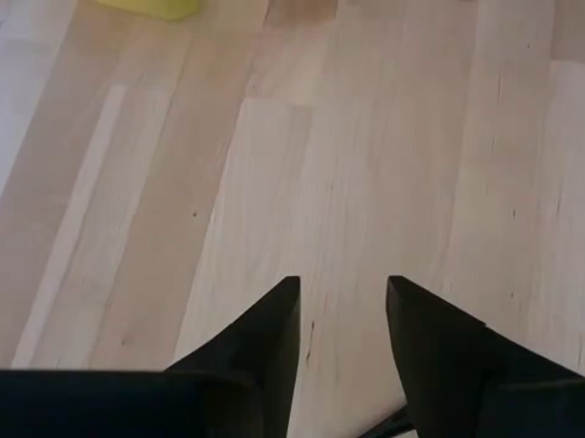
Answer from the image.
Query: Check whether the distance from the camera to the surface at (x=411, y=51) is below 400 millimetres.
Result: Yep
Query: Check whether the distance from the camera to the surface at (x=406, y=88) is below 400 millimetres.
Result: Yep
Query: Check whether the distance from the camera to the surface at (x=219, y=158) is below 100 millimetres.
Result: Nope
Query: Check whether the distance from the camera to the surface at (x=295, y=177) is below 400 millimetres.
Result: Yep
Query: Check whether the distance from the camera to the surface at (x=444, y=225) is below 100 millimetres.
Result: Nope
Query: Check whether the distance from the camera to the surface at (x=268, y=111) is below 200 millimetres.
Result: Nope
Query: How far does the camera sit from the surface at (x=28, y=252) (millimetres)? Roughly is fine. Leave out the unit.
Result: 251
